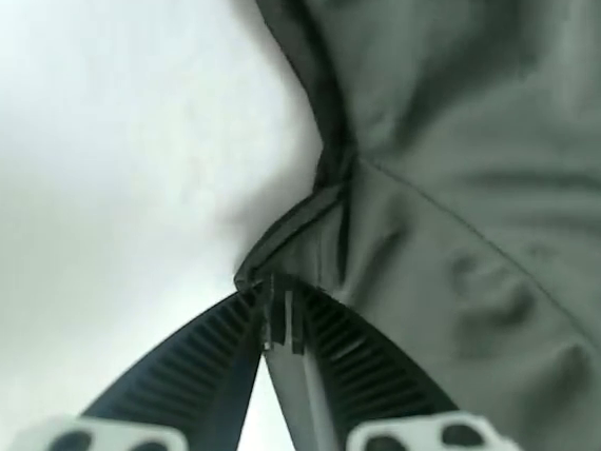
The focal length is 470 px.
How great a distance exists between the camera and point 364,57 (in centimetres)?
12.5

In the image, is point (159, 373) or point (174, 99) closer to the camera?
point (159, 373)

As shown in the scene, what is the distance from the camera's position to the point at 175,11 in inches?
4.90

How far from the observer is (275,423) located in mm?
152

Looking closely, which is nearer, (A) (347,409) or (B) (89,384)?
(A) (347,409)

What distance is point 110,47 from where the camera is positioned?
126mm

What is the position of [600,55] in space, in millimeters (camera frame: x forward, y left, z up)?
(128, -82, 47)

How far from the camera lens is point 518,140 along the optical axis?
0.133 meters

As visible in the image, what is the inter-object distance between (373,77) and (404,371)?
0.076 metres

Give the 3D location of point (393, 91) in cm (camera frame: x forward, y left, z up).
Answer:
(12.9, -2.5, 3.7)

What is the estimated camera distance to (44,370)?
0.144 m

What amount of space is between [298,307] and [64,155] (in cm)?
7.6

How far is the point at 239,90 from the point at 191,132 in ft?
0.058

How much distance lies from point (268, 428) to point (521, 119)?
0.395ft

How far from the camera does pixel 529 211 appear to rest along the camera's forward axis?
13.9cm

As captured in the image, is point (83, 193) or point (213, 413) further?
point (83, 193)

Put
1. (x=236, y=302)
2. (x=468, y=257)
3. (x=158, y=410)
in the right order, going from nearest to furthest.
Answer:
(x=158, y=410)
(x=236, y=302)
(x=468, y=257)

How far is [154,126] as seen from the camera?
13.1cm

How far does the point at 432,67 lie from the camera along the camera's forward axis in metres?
0.129

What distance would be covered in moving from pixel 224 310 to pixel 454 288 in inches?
2.77

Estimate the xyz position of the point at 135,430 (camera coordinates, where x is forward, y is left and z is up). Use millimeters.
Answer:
(74, 25, -31)

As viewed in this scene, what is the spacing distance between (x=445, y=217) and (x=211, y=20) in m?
0.084

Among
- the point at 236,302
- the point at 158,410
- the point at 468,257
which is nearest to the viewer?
the point at 158,410
